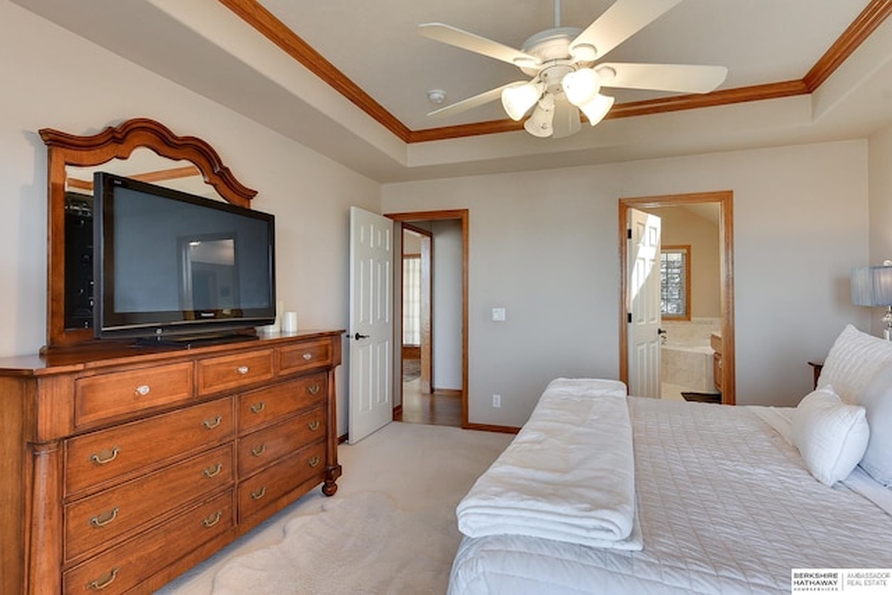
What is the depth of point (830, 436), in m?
1.459
